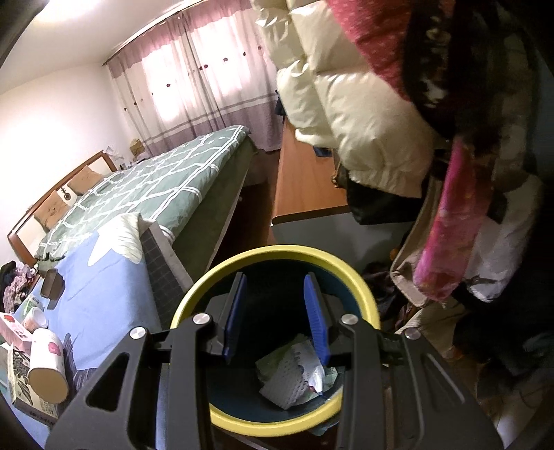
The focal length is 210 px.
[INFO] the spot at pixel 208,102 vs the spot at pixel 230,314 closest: The spot at pixel 230,314.
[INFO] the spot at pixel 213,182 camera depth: 113 centimeters.
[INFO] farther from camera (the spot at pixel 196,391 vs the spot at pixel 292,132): The spot at pixel 292,132.
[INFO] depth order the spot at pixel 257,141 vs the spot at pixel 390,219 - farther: The spot at pixel 257,141.
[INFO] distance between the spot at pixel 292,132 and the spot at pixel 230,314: 133 centimeters.
